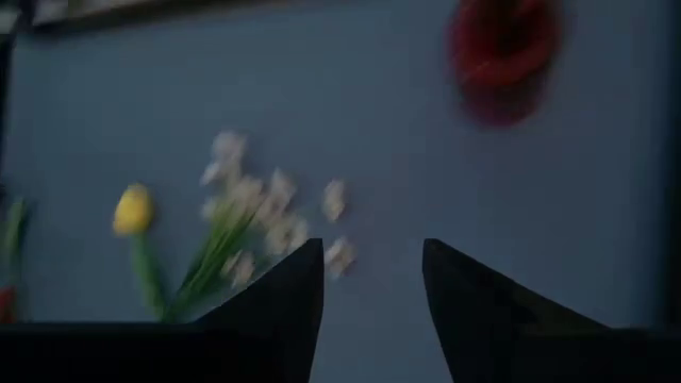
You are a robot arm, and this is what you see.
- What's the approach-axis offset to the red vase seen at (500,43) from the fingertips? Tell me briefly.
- Approximately 9.7 cm.
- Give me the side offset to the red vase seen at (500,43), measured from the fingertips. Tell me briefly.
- Just about 7.0 cm right.
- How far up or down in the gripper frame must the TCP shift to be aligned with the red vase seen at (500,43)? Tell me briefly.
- 6.6 cm up.
